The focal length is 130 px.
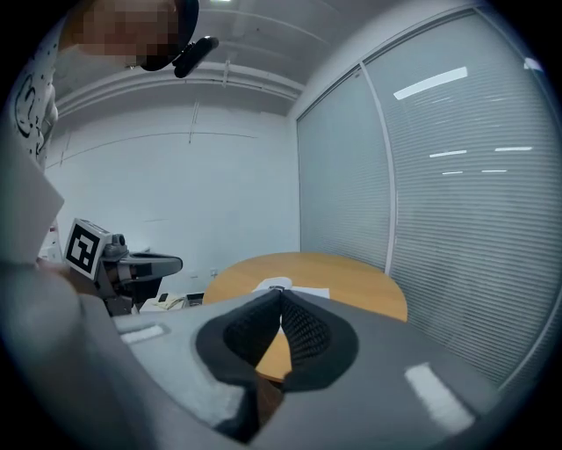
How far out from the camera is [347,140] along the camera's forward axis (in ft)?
3.173

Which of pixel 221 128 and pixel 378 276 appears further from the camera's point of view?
pixel 221 128

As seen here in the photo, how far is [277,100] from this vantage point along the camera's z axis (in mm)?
1784

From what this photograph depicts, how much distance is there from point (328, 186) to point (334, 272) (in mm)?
827

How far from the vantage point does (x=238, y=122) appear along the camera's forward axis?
5.191ft

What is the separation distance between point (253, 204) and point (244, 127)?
3.775ft

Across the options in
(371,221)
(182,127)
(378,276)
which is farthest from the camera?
(182,127)

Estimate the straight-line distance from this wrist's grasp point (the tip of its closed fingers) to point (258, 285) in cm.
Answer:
57.3

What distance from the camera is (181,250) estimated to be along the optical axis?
4.635 ft

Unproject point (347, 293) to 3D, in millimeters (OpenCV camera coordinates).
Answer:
(297, 310, 528)

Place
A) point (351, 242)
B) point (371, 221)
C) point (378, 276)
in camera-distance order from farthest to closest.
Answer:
point (351, 242) > point (371, 221) > point (378, 276)

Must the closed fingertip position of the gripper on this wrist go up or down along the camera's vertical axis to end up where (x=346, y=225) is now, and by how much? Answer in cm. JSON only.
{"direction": "up", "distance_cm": 4.7}

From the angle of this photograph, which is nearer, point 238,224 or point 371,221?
point 371,221

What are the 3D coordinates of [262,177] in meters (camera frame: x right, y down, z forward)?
(-0.257, -0.640, 1.753)

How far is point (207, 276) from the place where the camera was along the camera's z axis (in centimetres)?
156.3

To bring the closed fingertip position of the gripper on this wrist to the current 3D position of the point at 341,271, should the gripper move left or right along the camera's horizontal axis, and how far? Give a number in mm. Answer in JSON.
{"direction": "right", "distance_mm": 371}

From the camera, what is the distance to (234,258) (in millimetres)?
1671

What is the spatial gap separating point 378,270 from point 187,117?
2656 millimetres

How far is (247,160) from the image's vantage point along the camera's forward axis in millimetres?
1662

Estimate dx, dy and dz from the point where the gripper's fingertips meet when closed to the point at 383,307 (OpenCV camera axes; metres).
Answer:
(0.406, 0.271, 0.290)

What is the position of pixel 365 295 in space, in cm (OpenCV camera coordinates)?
(37.2, 31.5, 49.1)

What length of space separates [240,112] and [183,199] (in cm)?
150.2

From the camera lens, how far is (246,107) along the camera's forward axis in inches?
63.19

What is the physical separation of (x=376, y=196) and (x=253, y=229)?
4.656 ft

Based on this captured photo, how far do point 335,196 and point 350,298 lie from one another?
91.3cm

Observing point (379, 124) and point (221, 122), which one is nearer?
point (379, 124)

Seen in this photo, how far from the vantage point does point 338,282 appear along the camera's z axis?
0.628 metres
